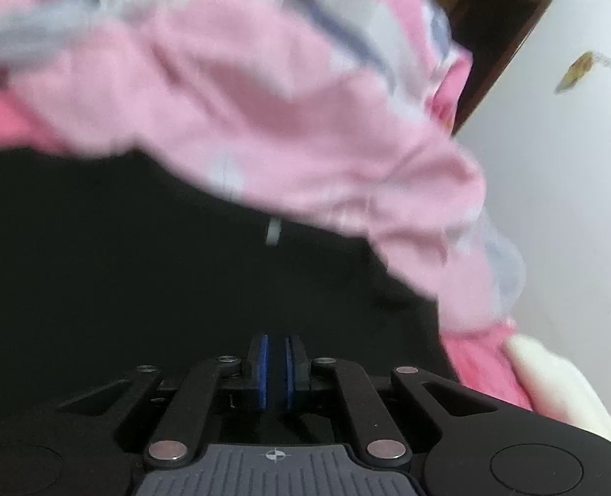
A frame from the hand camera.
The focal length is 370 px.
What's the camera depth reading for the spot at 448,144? The estimated depth of the spot at 448,144 from the camera is 44.4 cm.
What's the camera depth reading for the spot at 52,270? The estimated depth of the spot at 52,270 from the camera is 12.9 cm.
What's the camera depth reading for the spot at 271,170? The estimated depth of the spot at 271,170 from the camera is 30.2 cm.
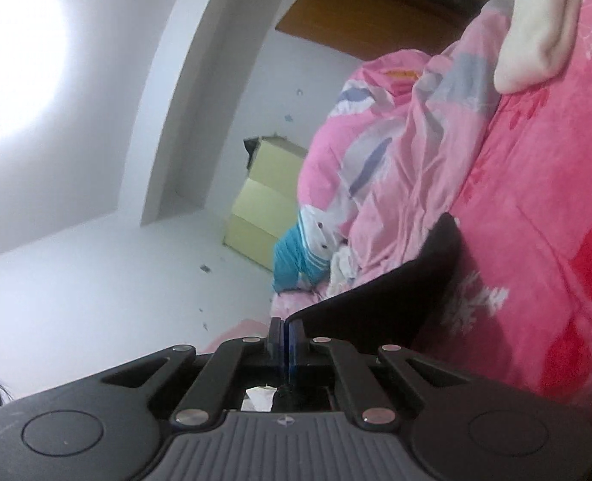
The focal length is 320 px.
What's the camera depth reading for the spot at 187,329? The estimated depth of the spot at 187,329 from the camera is 197.6 cm.
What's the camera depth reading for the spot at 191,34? The estimated depth of the spot at 191,34 from the camera is 201.7 cm.
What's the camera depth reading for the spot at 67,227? The estimated depth of the spot at 67,227 from the camera is 225.8 cm.
